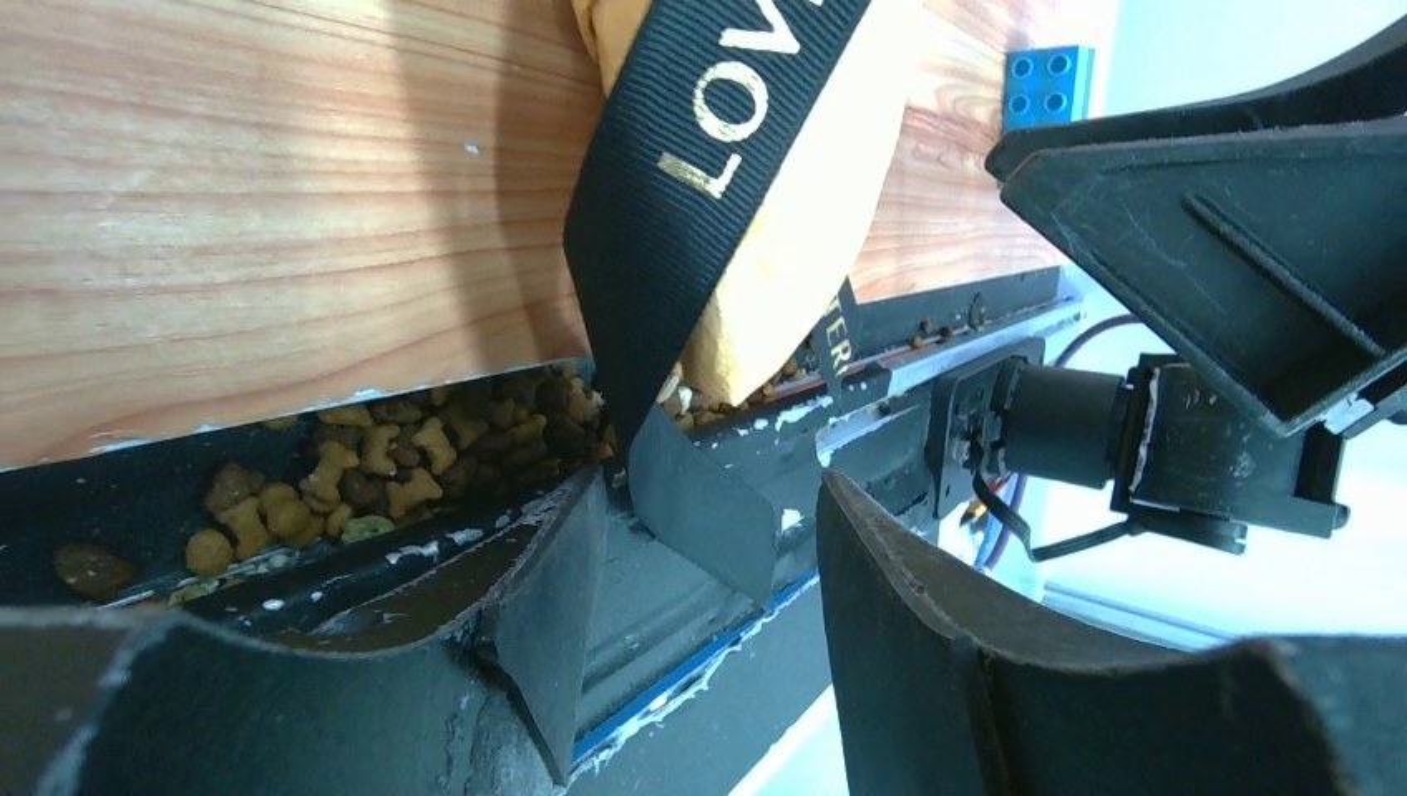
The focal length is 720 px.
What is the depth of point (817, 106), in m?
0.102
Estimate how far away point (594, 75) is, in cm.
13.5
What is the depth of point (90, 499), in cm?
9.8
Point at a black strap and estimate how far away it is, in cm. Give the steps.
Pixel: (657, 224)
Opposite edges: (591, 142), (747, 225)
Size in the image = √((747 - 591)² + (225 - 142)²) = 177 px
Actual size ≈ 2.5 cm
Depth = focal length × actual size / size in the image = 720 × 2.5 / 177 = 10.2 cm
